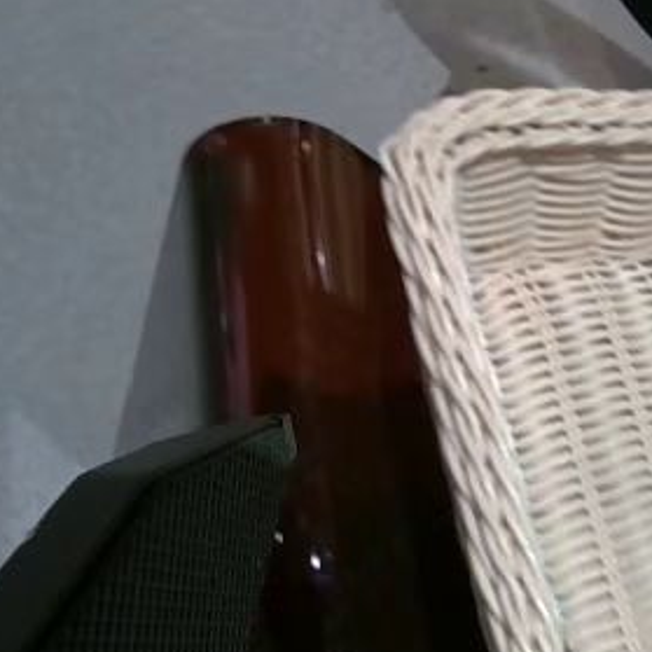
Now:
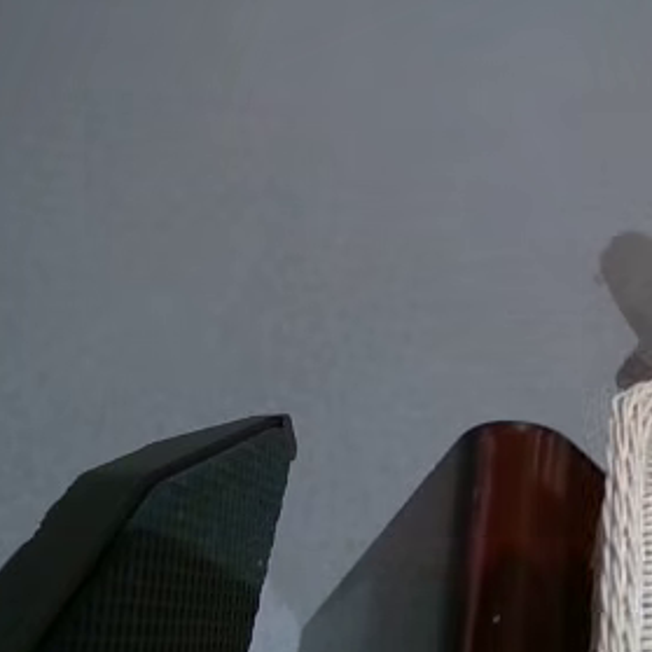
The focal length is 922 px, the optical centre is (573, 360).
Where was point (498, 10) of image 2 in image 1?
out of view
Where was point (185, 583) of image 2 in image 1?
on the gripper
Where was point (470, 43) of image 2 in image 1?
out of view
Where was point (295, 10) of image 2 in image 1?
out of view
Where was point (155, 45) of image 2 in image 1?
out of view
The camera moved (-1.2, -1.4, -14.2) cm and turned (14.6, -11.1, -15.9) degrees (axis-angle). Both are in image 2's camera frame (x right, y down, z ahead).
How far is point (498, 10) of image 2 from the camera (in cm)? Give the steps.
In image 1: out of view, so can't triangulate
Depth by eye ≈ 114.1 cm
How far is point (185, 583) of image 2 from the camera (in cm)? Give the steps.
In image 1: it moves with the camera, so can't triangulate
Depth by eye ≈ 8.4 cm
